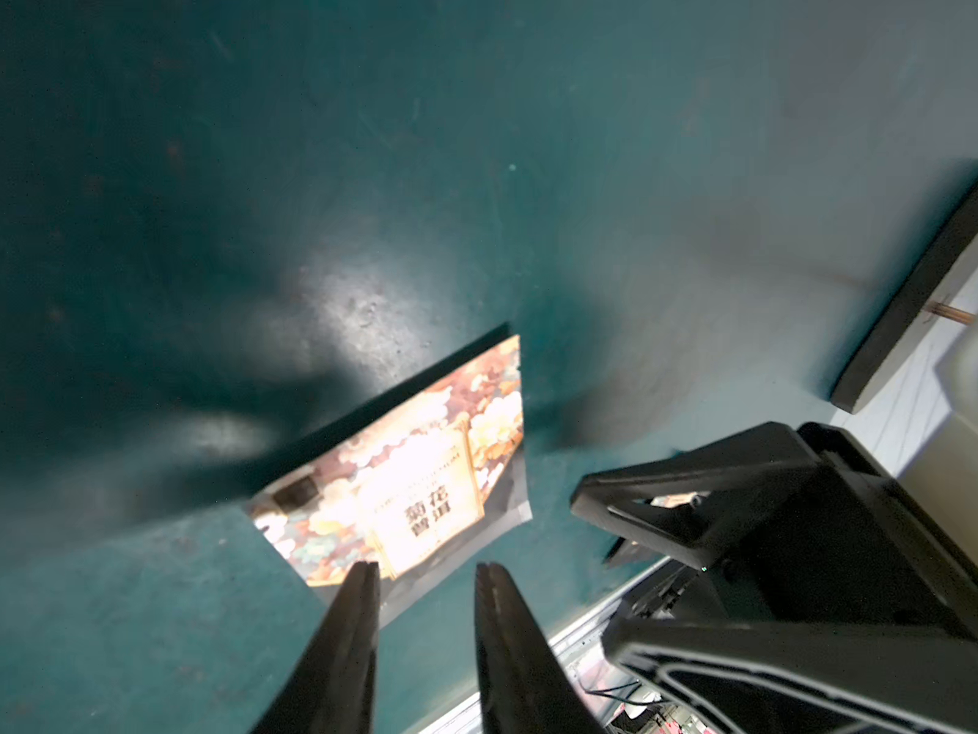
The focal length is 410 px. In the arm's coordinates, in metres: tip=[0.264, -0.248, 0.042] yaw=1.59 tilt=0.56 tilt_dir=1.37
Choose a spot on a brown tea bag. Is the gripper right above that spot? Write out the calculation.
Brown tea bag: pixel (408, 484)
Going straight down, the gripper lands at: (373, 489)
Offset right in the image ≈ 0.011 m
Offset up in the image ≈ -0.005 m
Image right, in the arm's axes = (cos(yaw), sin(yaw)) = (cos(1.59), sin(1.59)) = (-0.019, 1.000)
Image up, in the arm's axes = (-sin(yaw), cos(yaw)) = (-1.000, -0.019)
Move = offset right × image right + offset up × image up = 0.011 × (-0.019, 1.000) + (-0.005) × (-1.000, -0.019) = (0.005, 0.011) m
Goal = tip + move = (0.264, -0.248) + (0.005, 0.011) = (0.269, -0.237) m
Length of the move = √(0.005² + 0.011²) = 0.012 m
Lined up (within 0.02 m)? 0.012 < 0.02, so yes
